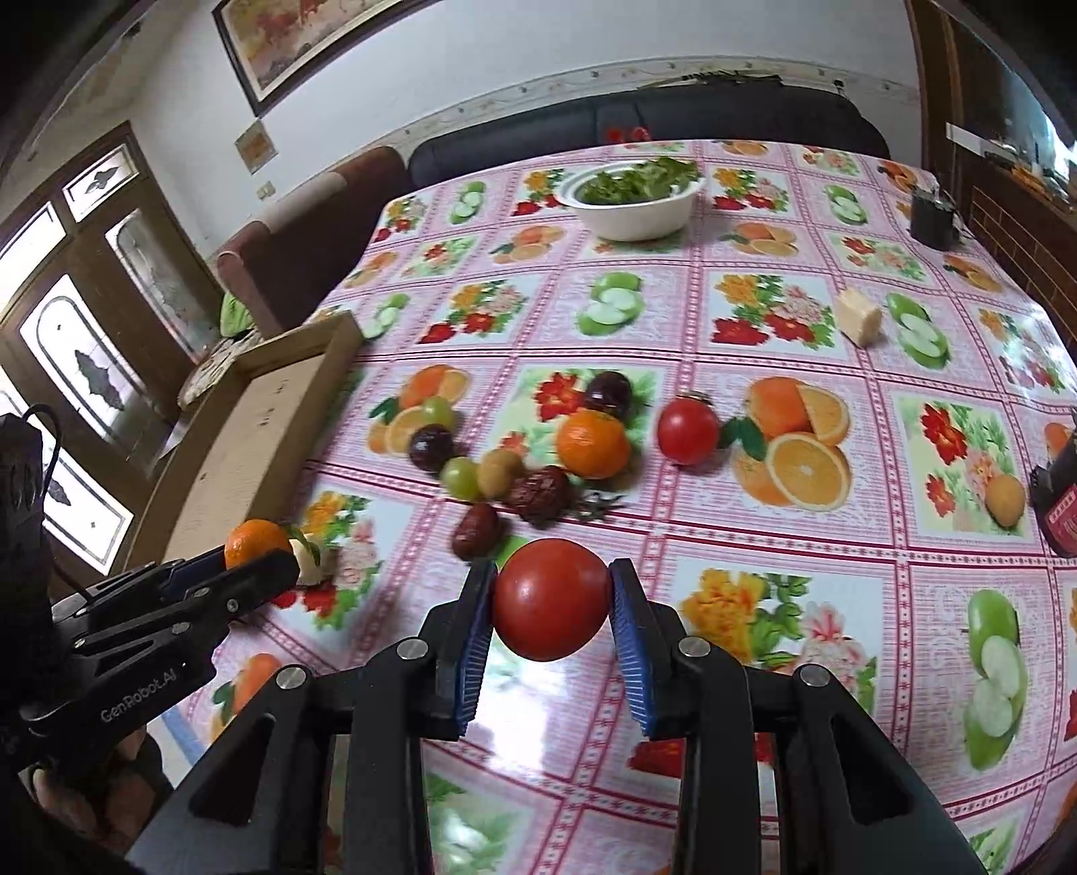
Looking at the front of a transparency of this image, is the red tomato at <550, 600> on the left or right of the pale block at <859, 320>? left
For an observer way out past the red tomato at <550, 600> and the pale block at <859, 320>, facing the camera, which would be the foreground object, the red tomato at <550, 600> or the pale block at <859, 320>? the pale block
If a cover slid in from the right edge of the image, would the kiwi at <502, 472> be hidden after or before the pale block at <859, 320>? after
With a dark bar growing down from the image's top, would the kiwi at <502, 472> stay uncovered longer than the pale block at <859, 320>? yes
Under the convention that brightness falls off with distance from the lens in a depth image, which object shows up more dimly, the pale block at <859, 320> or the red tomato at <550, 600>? the pale block
